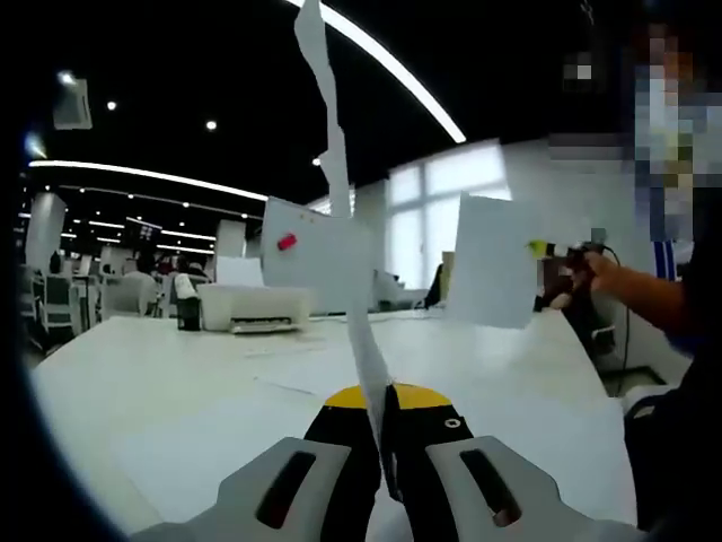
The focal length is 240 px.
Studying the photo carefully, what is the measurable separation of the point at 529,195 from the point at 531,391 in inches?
98.26

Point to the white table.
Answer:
[157,395]

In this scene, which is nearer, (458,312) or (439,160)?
(458,312)

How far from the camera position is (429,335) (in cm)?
71.6

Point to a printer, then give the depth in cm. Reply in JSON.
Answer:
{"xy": [251, 305], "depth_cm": 69.7}

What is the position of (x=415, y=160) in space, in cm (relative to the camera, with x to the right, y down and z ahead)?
(47.7, -155.0, 307.5)

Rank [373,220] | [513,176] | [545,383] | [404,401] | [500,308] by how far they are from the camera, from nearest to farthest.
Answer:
1. [404,401]
2. [545,383]
3. [500,308]
4. [513,176]
5. [373,220]

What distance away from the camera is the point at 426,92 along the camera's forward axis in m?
1.577

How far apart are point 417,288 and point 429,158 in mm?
1751

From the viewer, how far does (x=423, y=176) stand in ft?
9.770

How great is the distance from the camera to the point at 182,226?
178.38 inches

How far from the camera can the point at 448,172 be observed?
2754 mm

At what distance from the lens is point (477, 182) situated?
98.42 inches

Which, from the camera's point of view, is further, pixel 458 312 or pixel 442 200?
pixel 442 200

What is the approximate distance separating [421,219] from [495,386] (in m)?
2.829

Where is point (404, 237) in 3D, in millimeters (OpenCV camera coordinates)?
(297, -440, 3097)

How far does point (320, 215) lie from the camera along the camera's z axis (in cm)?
137.4

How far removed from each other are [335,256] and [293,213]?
0.380m

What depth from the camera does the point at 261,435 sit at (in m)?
0.158
